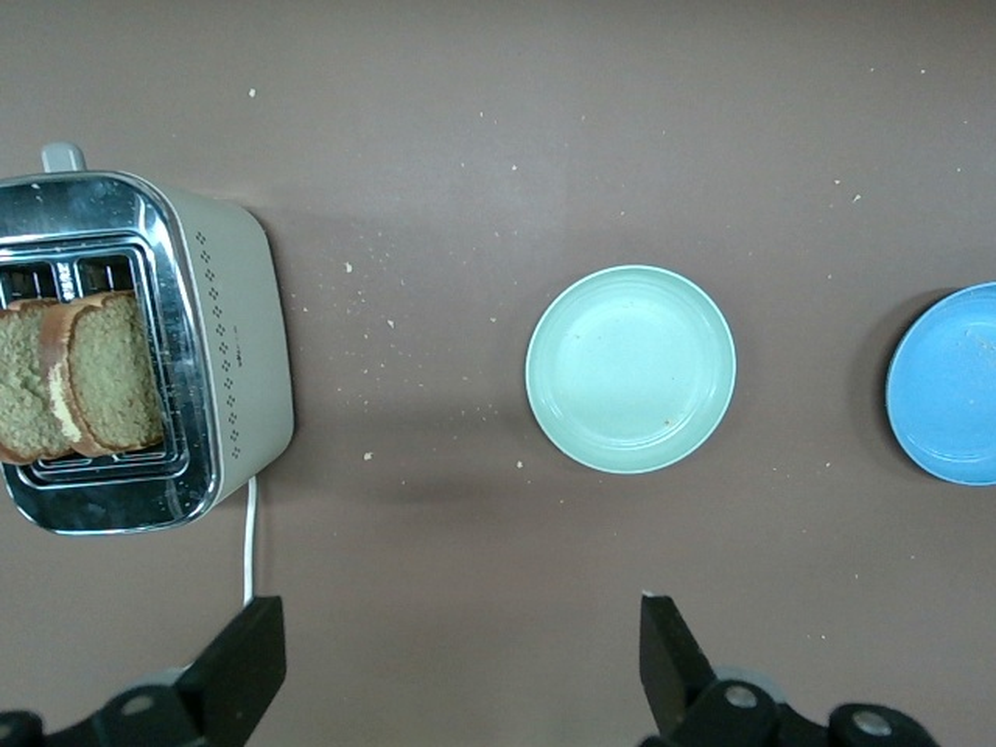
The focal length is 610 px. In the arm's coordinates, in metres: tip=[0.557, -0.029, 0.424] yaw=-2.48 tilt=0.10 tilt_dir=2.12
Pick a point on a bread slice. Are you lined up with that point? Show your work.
Bread slice: at (95, 349)
Spot straight below the gripper: (497, 360)
Offset right in the image ≈ -0.249 m
Offset up in the image ≈ 0.046 m
Image right, in the arm's axes = (cos(yaw), sin(yaw)) = (cos(-2.48), sin(-2.48)) = (-0.789, -0.614)
Image up, in the arm's axes = (-sin(yaw), cos(yaw)) = (0.614, -0.789)
Move = offset right × image right + offset up × image up = -0.249 × (-0.789, -0.614) + 0.046 × (0.614, -0.789) = (0.225, 0.117) m
Target = tip + move = (0.557, -0.029) + (0.225, 0.117) = (0.782, 0.088) m
Distance to move = √(0.225² + 0.117²) = 0.254 m
Lined up (within 0.02 m)? 0.254 ≥ 0.02, so no
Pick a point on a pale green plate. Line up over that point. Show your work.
Pale green plate: at (631, 361)
Spot straight below the gripper: (497, 360)
Offset right in the image ≈ 0.129 m
Offset up in the image ≈ -0.002 m
Image right, in the arm's axes = (cos(yaw), sin(yaw)) = (cos(-2.48), sin(-2.48)) = (-0.789, -0.614)
Image up, in the arm's axes = (-sin(yaw), cos(yaw)) = (0.614, -0.789)
Move = offset right × image right + offset up × image up = 0.129 × (-0.789, -0.614) + (-0.002) × (0.614, -0.789) = (-0.103, -0.078) m
Target = tip + move = (0.557, -0.029) + (-0.103, -0.078) = (0.454, -0.107) m
Distance to move = √((-0.103)² + (-0.078)²) = 0.129 m
Already lined up (within 0.02 m)? 0.129 ≥ 0.02, so no
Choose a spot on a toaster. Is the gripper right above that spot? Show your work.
Toaster: at (84, 232)
Spot straight below the gripper: (497, 360)
Offset right in the image ≈ -0.262 m
Offset up in the image ≈ 0.119 m
Image right, in the arm's axes = (cos(yaw), sin(yaw)) = (cos(-2.48), sin(-2.48)) = (-0.789, -0.614)
Image up, in the arm's axes = (-sin(yaw), cos(yaw)) = (0.614, -0.789)
Move = offset right × image right + offset up × image up = -0.262 × (-0.789, -0.614) + 0.119 × (0.614, -0.789) = (0.280, 0.067) m
Target = tip + move = (0.557, -0.029) + (0.280, 0.067) = (0.837, 0.038) m
Distance to move = √(0.280² + 0.067²) = 0.288 m
Lined up (within 0.02 m)? 0.288 ≥ 0.02, so no
